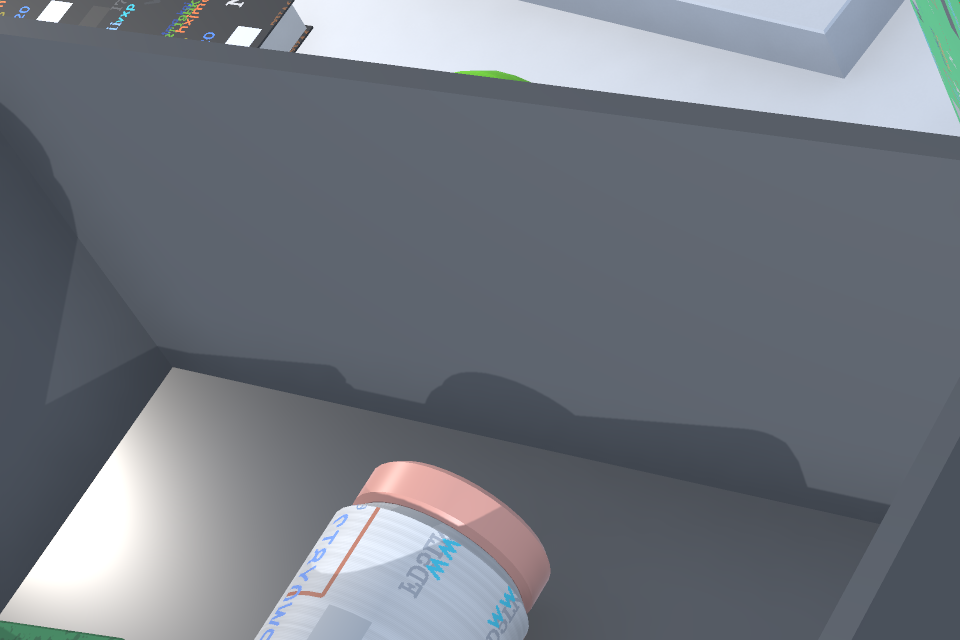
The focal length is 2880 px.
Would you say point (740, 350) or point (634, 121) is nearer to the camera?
point (634, 121)

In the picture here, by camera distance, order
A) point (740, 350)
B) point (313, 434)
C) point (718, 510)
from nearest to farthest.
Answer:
point (740, 350) < point (718, 510) < point (313, 434)

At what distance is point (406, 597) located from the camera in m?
0.795

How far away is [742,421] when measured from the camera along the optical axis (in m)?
0.816

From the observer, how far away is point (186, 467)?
0.955 meters

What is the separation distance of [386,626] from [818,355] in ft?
0.458

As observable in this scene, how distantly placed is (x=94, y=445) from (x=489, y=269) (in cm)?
20.5

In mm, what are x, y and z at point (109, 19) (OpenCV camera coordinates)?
(-144, -117, 1121)

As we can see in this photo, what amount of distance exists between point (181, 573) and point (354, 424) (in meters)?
0.074

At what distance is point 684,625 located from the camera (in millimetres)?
827

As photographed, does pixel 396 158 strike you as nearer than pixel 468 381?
Yes

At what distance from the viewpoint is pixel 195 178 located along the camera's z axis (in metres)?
0.869

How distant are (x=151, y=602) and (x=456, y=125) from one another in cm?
23.1

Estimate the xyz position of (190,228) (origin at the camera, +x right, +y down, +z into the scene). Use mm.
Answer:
(-90, -28, 898)

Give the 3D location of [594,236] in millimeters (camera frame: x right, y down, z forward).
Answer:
(31, -22, 776)

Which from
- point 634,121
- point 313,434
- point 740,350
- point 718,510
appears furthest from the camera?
point 313,434

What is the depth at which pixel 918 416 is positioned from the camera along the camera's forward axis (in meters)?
0.764

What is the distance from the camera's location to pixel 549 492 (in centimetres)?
88.2

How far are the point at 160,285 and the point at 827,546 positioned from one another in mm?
248

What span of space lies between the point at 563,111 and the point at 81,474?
29.6 centimetres

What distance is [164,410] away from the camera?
978 millimetres

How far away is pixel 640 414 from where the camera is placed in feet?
2.768
